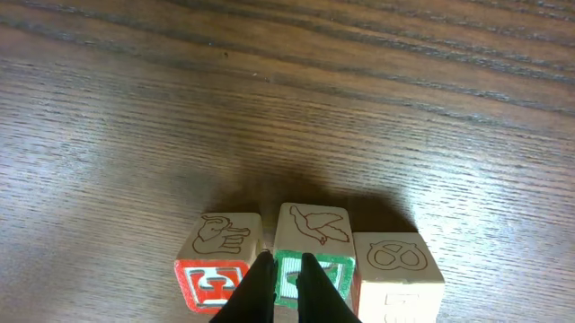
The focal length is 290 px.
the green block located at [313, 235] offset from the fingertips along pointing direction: 1.7 cm.
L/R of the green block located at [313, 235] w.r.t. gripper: Right.
